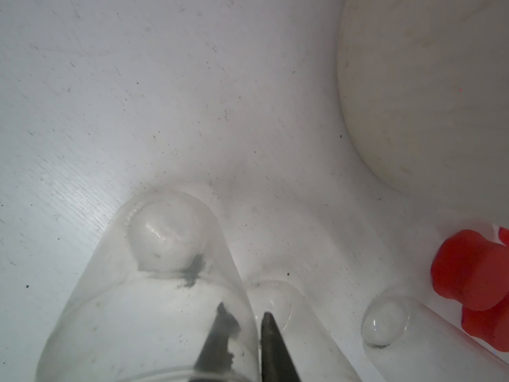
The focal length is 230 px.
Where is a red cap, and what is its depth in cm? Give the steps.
Location: (473, 267)
Edge pixels: (459, 302), (487, 240)
Span in pixels = √((487 - 459)² + (302 - 240)²) = 68 px
Actual span ≈ 6.1 cm
Distance from the camera = focal length × actual span / span in pixels = 230 × 6.1 / 68 = 20.6 cm
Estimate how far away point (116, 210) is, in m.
0.157
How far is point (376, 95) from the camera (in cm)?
14.2
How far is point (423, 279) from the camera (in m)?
0.239
